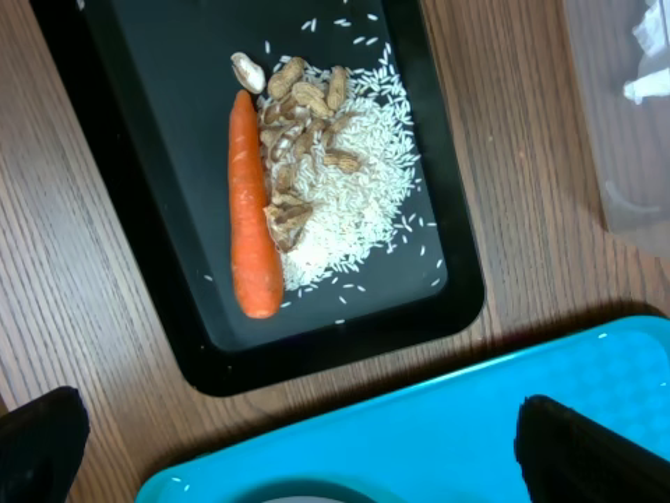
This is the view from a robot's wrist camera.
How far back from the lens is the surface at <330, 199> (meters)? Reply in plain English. Depth: 0.269 m.
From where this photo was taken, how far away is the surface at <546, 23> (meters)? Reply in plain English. Maybe 0.273 m.
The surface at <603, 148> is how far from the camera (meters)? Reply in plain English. I'd estimate 0.278 m.
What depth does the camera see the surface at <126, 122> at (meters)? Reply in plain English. 0.268 m.
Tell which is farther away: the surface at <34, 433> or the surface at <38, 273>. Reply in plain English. It's the surface at <38, 273>.
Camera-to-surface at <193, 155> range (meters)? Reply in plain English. The depth is 0.276 m.
